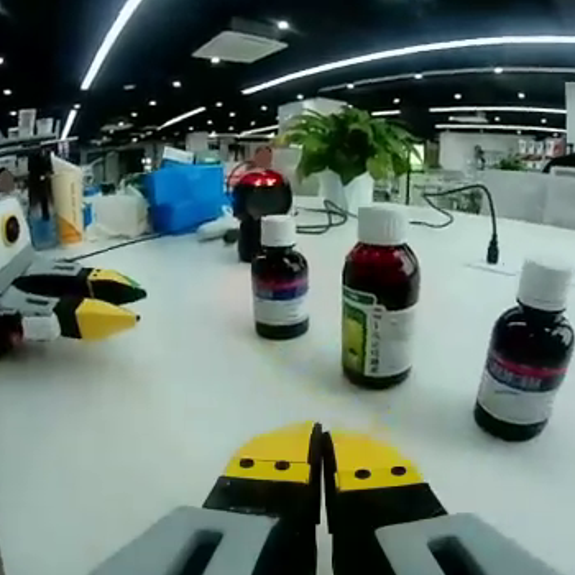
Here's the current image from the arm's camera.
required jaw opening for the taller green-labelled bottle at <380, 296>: 45 mm.
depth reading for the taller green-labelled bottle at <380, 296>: 196 mm.
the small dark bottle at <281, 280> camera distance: 272 mm.
